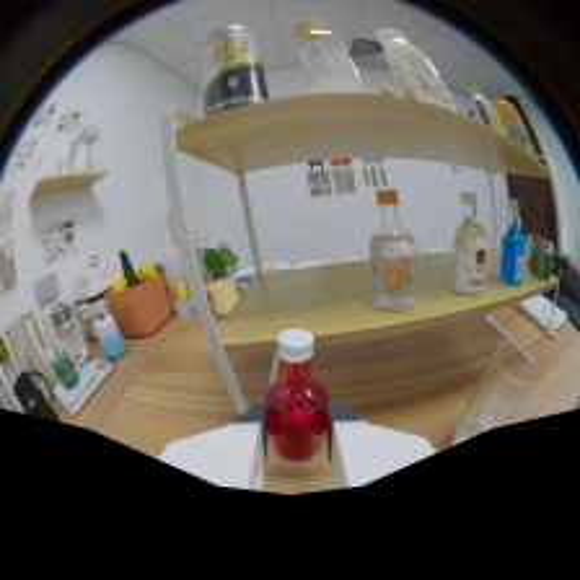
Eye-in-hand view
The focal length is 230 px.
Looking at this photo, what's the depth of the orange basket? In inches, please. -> 20.5 in
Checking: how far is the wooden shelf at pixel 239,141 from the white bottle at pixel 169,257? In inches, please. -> 21.0 in
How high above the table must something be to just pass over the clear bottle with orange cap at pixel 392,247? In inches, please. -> 9.9 in
